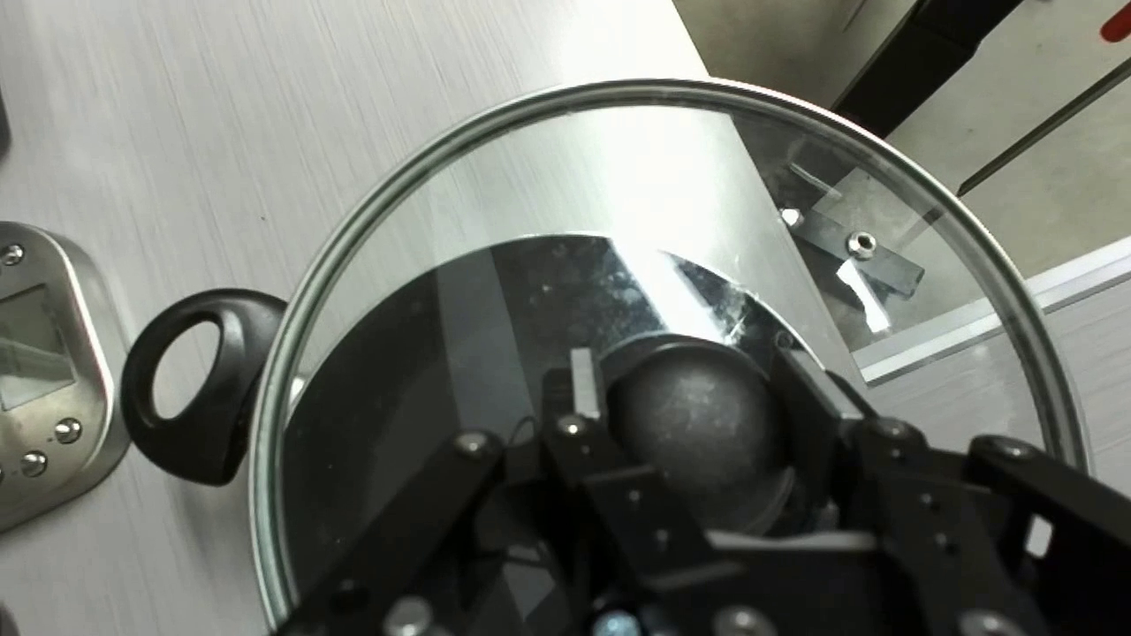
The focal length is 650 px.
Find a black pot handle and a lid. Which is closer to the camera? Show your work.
Black pot handle: at (194, 442), depth ≈ 26.9 cm
Lid: at (638, 210), depth ≈ 23.0 cm
Comparison: 23.0 < 26.9
Closer: lid
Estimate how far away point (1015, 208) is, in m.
1.33
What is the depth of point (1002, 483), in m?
0.11
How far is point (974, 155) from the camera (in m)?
1.36
